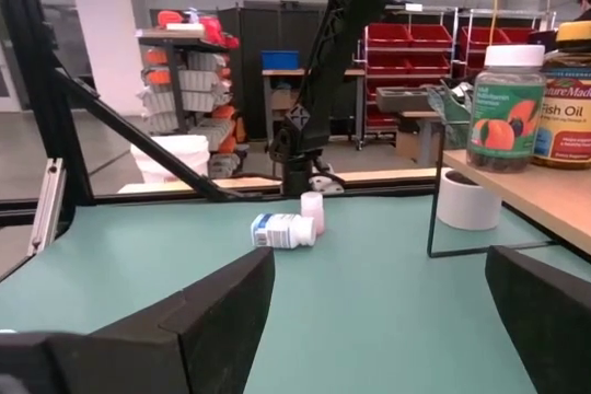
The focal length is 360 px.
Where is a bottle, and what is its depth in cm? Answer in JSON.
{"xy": [580, 66], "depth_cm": 31.8}
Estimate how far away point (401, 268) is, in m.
0.449
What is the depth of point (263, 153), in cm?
363.2
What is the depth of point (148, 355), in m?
0.050
